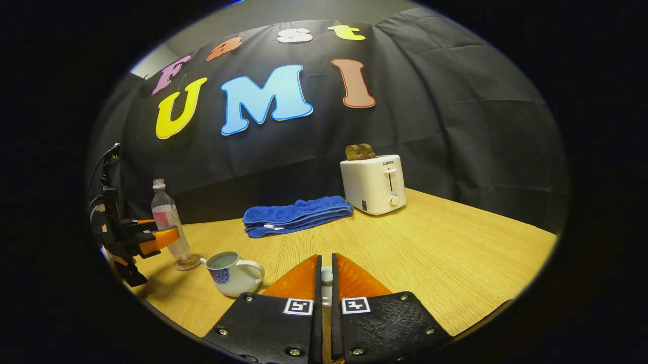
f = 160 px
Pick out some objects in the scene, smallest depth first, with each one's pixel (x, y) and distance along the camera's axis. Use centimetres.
white ceramic mug: [232, 275]; 15.7 cm
white toaster: [375, 186]; 38.8 cm
blue towel: [259, 221]; 43.9 cm
colorful letter cutout: [283, 84]; 53.4 cm
colorful letter cutout: [357, 95]; 59.5 cm

